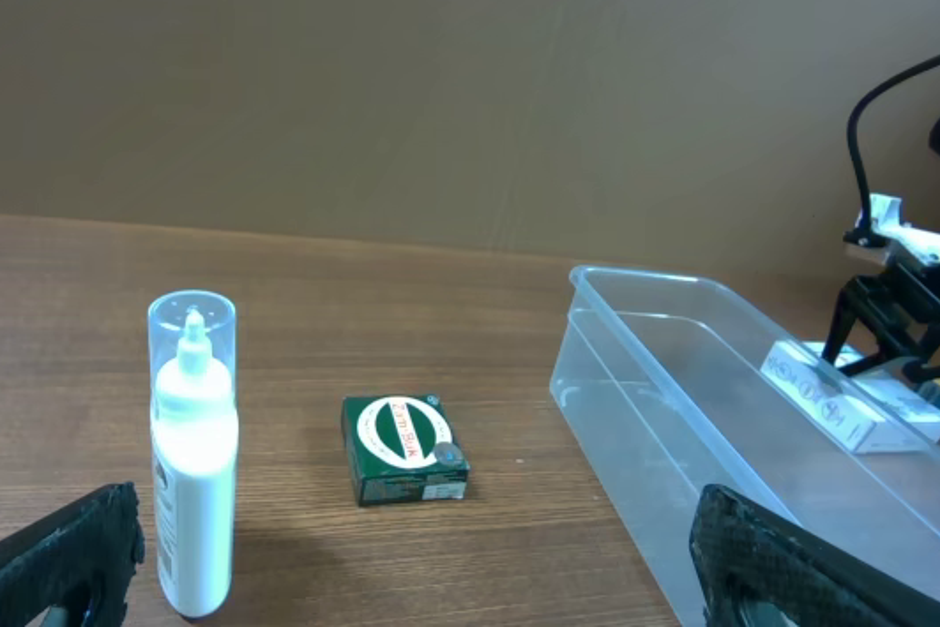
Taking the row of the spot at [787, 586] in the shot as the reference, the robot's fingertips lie above it.
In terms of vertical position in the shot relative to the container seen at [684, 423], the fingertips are further down.
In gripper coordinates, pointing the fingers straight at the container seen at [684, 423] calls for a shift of 12.7 cm right and 9.9 cm down.
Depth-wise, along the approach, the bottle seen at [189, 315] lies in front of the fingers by 11.4 cm.
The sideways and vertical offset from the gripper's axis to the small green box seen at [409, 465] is 0.7 cm left and 14.3 cm down.
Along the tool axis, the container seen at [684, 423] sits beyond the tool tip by 15.5 cm.
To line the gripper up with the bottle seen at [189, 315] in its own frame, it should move 8.4 cm left and 2.0 cm down.
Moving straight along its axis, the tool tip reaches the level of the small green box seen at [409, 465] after 17.6 cm.
